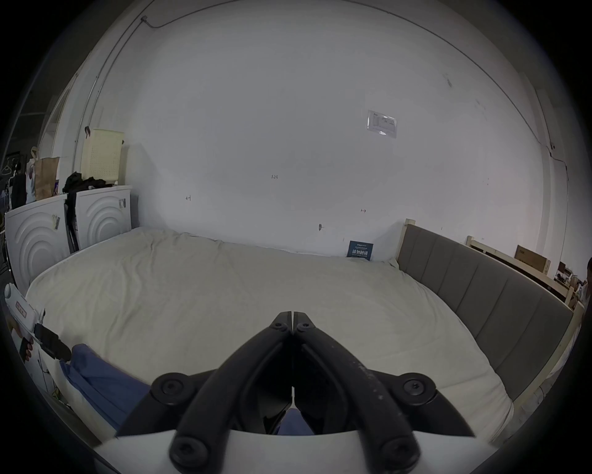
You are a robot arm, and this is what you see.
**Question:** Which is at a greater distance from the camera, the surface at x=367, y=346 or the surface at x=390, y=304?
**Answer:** The surface at x=390, y=304.

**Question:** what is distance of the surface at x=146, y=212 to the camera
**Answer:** 116.4 cm.

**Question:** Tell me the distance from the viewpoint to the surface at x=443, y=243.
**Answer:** 65.5 cm.

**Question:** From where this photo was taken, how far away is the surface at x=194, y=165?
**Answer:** 106.6 cm.

